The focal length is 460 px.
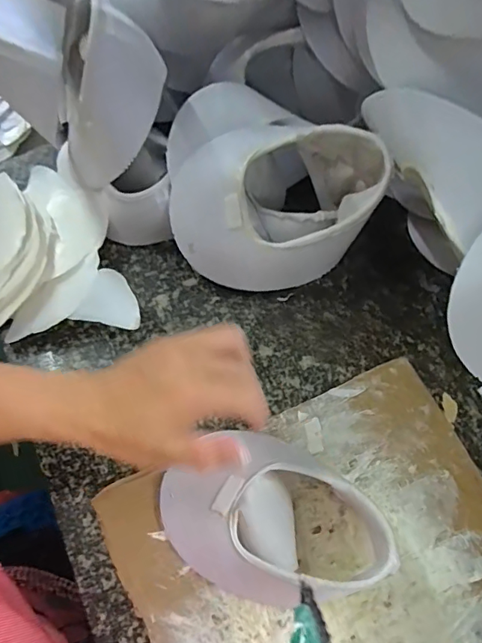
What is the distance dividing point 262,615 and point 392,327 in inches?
10.14

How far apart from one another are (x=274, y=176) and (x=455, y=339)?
236 mm

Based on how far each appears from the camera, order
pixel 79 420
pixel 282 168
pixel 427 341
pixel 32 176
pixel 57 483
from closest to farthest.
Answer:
pixel 79 420 → pixel 57 483 → pixel 427 341 → pixel 282 168 → pixel 32 176

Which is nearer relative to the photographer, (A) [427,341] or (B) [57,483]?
(B) [57,483]

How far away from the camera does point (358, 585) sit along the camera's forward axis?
0.792ft

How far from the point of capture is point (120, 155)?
1.314 feet

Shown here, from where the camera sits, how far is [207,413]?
0.23 m

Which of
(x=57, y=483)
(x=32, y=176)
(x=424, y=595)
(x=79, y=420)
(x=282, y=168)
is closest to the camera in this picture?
(x=79, y=420)

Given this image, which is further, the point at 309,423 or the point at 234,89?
the point at 234,89

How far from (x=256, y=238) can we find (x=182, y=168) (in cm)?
8.1

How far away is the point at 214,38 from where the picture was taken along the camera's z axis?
17.76 inches

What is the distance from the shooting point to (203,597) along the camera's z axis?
290 mm

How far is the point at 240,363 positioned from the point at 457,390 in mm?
210

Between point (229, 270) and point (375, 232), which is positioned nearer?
point (229, 270)

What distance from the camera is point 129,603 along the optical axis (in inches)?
11.57

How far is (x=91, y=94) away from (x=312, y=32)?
7.01 inches

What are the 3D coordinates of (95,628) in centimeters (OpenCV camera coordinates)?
(-10.6, 22.1, 28.7)

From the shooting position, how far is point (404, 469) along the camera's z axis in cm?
33.2

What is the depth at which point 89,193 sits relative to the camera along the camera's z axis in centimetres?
45.9

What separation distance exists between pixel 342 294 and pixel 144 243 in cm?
18.5

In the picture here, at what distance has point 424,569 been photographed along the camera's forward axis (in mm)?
294

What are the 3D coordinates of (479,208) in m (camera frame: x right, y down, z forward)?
(0.135, -0.057, 0.284)

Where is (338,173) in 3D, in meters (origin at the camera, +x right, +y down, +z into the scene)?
(0.085, -0.118, 0.448)
